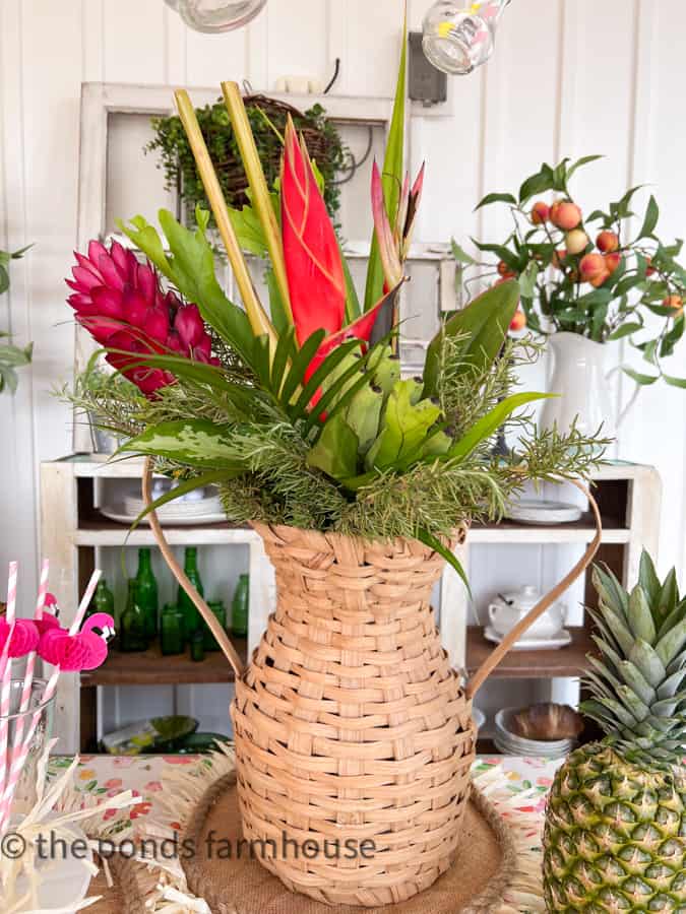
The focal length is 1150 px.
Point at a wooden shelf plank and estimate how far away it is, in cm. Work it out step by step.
Position in the image: (246, 533)
Edges: (75, 537), (628, 533)
Size in pixels = √((628 - 75)² + (537 - 533)²) = 553 px
Real size ≈ 99.7 cm
Depth = focal length · real size / size in pixels = 1150 · 99.7 / 553 = 207.3 cm
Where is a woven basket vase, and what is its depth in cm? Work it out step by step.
Position in the image: (355, 714)
Edges: (351, 539), (363, 905)
Size in pixels = √((363 - 351)² + (905 - 539)²) = 366 px
Real size ≈ 32.7 cm
Depth = focal length · real size / size in pixels = 1150 · 32.7 / 366 = 102.7 cm
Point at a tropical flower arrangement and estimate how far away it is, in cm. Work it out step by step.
Position in the image: (308, 361)
Edges: (92, 243), (580, 474)
Size in pixels = √((580 - 92)² + (474 - 243)²) = 540 px
Real size ≈ 46.1 cm
Depth = focal length · real size / size in pixels = 1150 · 46.1 / 540 = 98.2 cm
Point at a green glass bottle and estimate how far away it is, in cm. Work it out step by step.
Position in the image: (147, 592)
Edges: (143, 548), (152, 638)
Size in pixels = √((152 - 143)² + (638 - 548)²) = 90 px
Real size ≈ 17.6 cm
Depth = focal length · real size / size in pixels = 1150 · 17.6 / 90 = 224.9 cm
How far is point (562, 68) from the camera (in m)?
2.304
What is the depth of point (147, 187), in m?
2.233
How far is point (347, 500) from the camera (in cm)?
100.0
